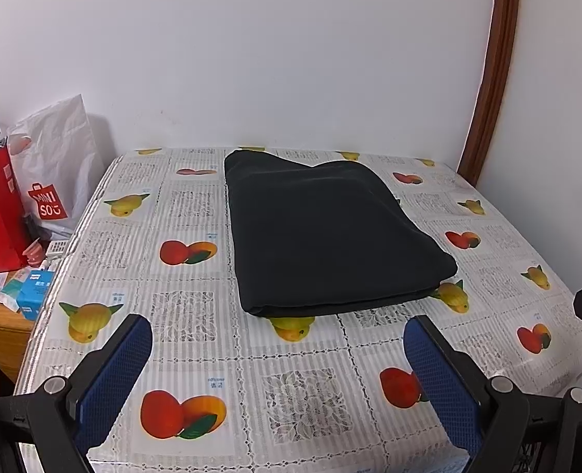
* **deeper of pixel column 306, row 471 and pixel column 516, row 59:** Pixel column 516, row 59
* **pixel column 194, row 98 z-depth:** 64.5 centimetres
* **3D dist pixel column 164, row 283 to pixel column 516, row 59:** 100.4 centimetres
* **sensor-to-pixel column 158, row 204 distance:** 50.5 centimetres
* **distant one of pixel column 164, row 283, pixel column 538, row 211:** Pixel column 538, row 211
